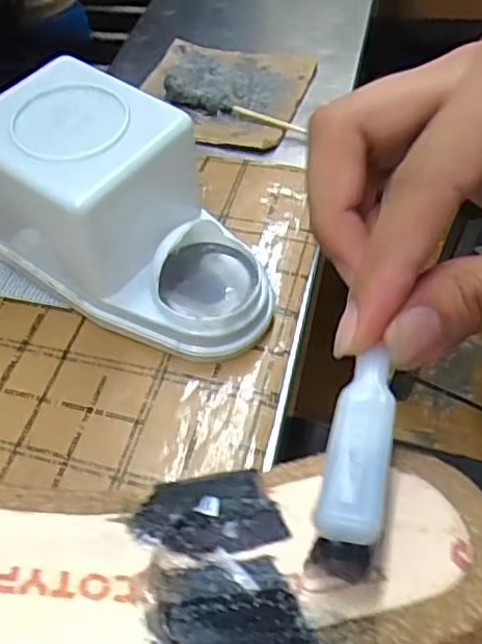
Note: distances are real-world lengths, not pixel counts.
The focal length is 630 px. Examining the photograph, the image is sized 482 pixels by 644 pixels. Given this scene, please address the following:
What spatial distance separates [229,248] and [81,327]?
0.349 ft

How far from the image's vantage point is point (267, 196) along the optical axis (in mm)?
464

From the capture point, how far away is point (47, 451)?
350mm

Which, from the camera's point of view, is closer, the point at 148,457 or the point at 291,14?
the point at 148,457

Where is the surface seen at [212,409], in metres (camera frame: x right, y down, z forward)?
(-0.016, 0.049, 0.359)

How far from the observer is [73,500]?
0.459ft

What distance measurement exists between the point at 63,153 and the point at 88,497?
0.237 meters

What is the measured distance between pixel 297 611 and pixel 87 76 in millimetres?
336

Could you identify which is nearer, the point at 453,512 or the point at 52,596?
the point at 52,596

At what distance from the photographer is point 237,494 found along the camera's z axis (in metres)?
0.150

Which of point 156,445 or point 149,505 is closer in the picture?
point 149,505

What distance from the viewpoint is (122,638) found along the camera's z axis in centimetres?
11.5

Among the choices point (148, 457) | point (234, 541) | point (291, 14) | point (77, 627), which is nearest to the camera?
point (77, 627)

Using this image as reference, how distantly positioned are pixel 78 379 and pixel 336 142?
255mm

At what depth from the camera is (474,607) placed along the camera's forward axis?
0.418 feet

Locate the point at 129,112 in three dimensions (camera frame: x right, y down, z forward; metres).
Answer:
(-0.063, -0.119, 0.353)

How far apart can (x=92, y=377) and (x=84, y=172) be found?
0.123m

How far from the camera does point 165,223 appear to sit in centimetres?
38.1

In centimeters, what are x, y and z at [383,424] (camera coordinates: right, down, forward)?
(3.1, 2.2, 14.0)

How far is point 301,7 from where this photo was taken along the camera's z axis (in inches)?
25.49

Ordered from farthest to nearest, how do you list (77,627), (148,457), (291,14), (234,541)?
(291,14) > (148,457) > (234,541) > (77,627)

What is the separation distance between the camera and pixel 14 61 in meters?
0.698

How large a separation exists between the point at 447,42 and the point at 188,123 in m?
1.352
